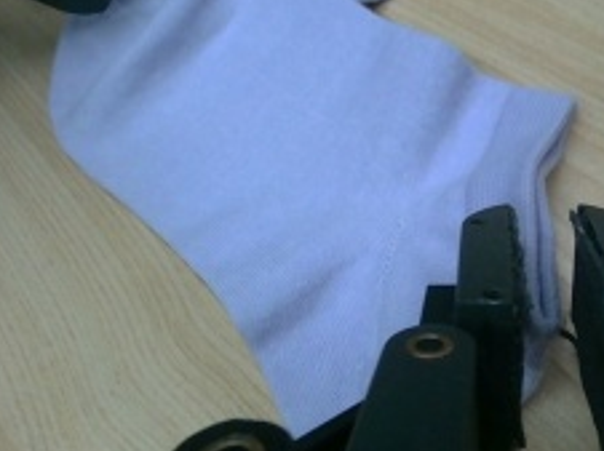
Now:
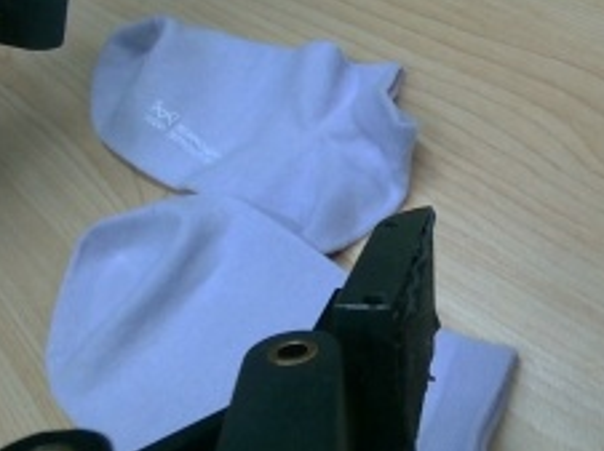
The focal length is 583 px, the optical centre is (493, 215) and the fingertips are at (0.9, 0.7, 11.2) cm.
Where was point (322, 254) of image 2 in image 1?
[354, 0]
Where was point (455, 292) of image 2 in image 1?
[504, 45]
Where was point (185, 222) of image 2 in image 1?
out of view
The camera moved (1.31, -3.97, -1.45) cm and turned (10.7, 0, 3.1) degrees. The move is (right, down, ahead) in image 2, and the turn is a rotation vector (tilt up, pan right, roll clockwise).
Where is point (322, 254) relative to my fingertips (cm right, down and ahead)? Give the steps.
Same point in image 1: (354, 0)
Lens distortion: small
With the camera's turn undone = (354, 0) rotated by (-10.7, 0, -3.1) degrees = (353, 124)
Parallax in y = 124 - 254 = -130 px
Pixels from centre = 124 - 215 = -91 px
Depth = (focal length * move down - pixels from centre * move ahead) / parallax = (583 * (-3.97) - (-91) * (-1.45)) / (-130) = (-2314.51 - 131.95) / (-130) = -2446.46 / (-130) = 18.8 cm
Right of the camera = (x - centre x) * depth / focal length = (322 - 493) * 18.8 / 583 = -5.5 cm
Down from the camera = (y - centre y) * depth / focal length = (254 - 215) * 18.8 / 583 = 1.3 cm
Offset = (right, down, depth) - fingertips = (-5.5, 1.3, 18.8) - (0.9, 0.7, 11.2) = (-6.4, 0.6, 7.6) cm
If I closed now, would that point be between the fingertips? no
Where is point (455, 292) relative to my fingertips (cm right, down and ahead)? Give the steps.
Same point in image 1: (504, 45)
Lens distortion: small
With the camera's turn undone = (504, 45) rotated by (-10.7, 0, -3.1) degrees = (498, 158)
Parallax in y = 158 - 292 = -134 px
Pixels from centre = 158 - 215 = -57 px
Depth = (focal length * move down - pixels from centre * move ahead) / parallax = (583 * (-3.97) - (-57) * (-1.45)) / (-134) = (-2314.51 - 82.65) / (-134) = -2397.16 / (-134) = 17.9 cm
Right of the camera = (x - centre x) * depth / focal length = (455 - 493) * 17.9 / 583 = -1.2 cm
Down from the camera = (y - centre y) * depth / focal length = (292 - 215) * 17.9 / 583 = 2.4 cm
Offset = (right, down, depth) - fingertips = (-1.2, 2.4, 17.9) - (0.9, 0.7, 11.2) = (-2.1, 1.7, 6.7) cm
If I closed now, would that point be between the fingertips? no
